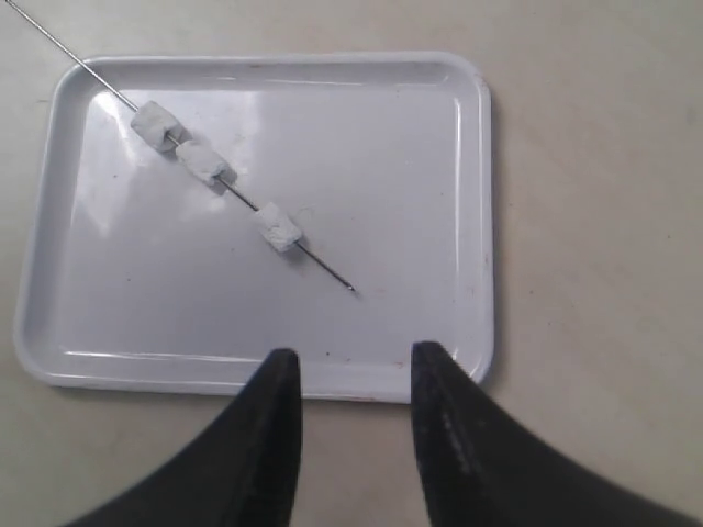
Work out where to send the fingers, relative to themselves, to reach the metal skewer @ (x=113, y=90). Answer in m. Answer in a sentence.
The fingertips will meet the metal skewer @ (x=113, y=90) after a gripper-frame move of 0.144 m to the left, 0.043 m up and 0.247 m forward.
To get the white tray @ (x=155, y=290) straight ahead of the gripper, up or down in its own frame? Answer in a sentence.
In the gripper's frame, pointing straight at the white tray @ (x=155, y=290) requires the gripper to move down.
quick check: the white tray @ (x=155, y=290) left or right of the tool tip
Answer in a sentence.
The white tray is positioned to the gripper's left.
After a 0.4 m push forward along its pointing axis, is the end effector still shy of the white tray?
no
